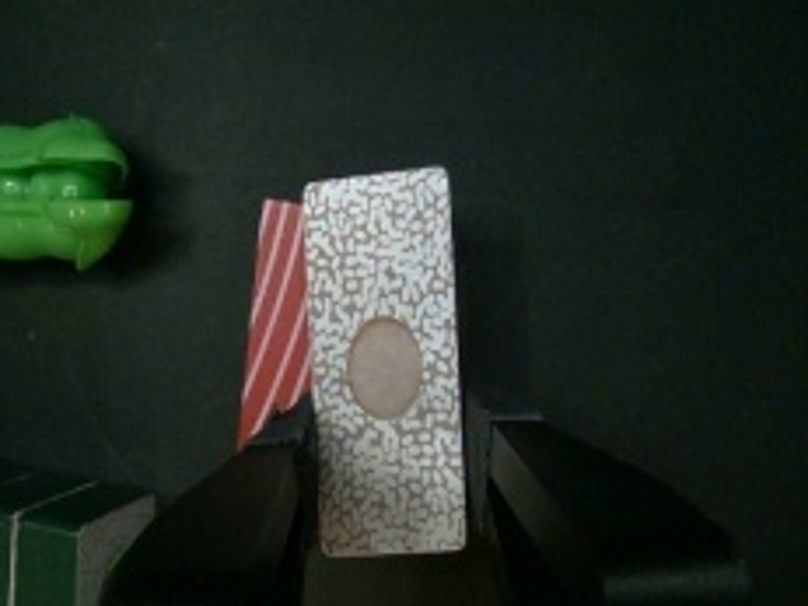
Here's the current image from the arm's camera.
Is the rice too wide to fit in the gripper, which opens to 8 cm?
1. No
2. Yes
1
Moving the green pea pod toward the rice: is that a move to the left or to the right in this view?
1. right
2. left
1
To reach the green pea pod, which vertical direction in the picture must the rice travel?
1. down
2. up
2
